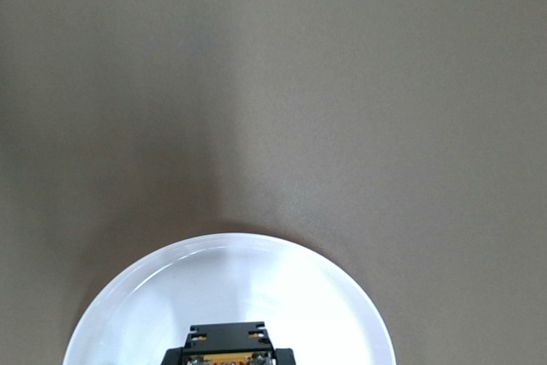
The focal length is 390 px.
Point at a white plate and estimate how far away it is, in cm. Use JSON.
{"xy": [218, 277], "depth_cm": 21.2}
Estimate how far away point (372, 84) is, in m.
0.210
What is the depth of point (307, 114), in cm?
20.9
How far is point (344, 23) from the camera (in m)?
0.204
